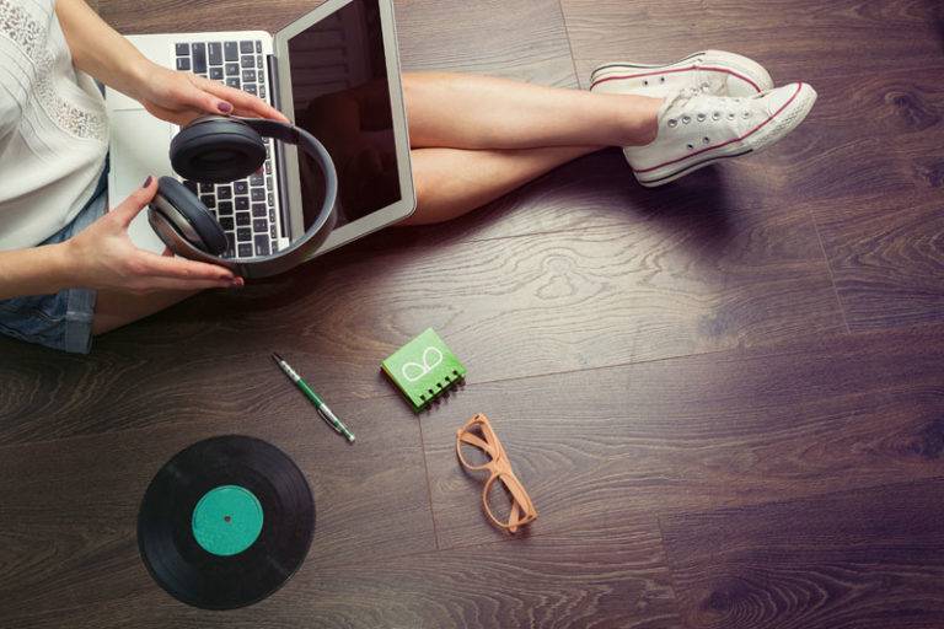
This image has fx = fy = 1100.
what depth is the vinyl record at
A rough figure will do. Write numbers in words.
one hundred forty centimetres
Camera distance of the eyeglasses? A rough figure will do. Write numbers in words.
one hundred forty-four centimetres
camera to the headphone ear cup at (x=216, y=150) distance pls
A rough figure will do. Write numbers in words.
one hundred fifteen centimetres
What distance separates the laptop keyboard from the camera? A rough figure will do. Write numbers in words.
one hundred thirty-one centimetres
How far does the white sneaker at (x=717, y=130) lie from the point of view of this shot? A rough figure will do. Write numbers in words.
one hundred forty-six centimetres
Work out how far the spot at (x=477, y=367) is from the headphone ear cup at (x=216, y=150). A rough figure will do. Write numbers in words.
fifty centimetres
